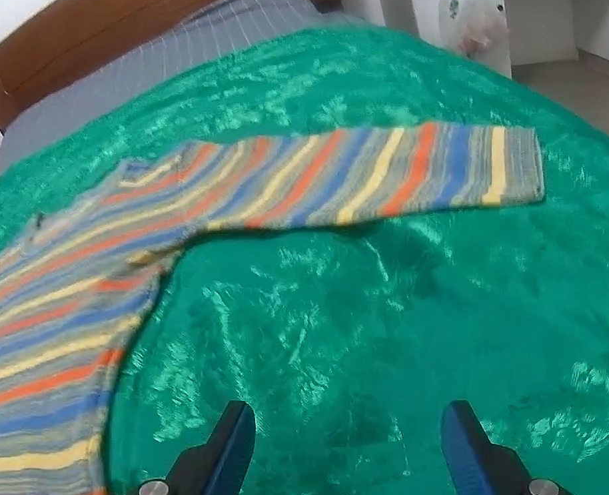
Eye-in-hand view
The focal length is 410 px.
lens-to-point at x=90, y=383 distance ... 196 millimeters
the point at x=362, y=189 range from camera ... 249 millimeters
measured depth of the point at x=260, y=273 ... 229 millimeters
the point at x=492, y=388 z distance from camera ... 133 millimeters
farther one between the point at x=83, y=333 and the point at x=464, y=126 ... the point at x=464, y=126
